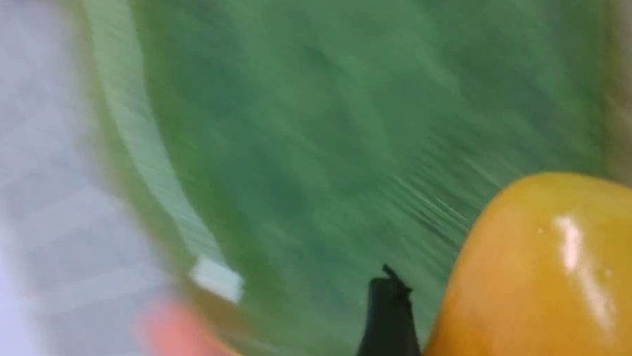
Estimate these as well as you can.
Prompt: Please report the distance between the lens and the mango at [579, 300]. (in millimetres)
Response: around 87 mm

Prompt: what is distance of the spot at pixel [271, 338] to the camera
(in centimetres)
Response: around 28.5 cm

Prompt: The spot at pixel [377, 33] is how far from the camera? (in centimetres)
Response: around 24.4 cm

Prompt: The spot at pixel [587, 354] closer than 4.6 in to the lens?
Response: yes

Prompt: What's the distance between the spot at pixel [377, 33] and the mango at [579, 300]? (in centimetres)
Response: around 17.3 cm

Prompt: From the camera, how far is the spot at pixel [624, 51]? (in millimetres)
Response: around 185 mm

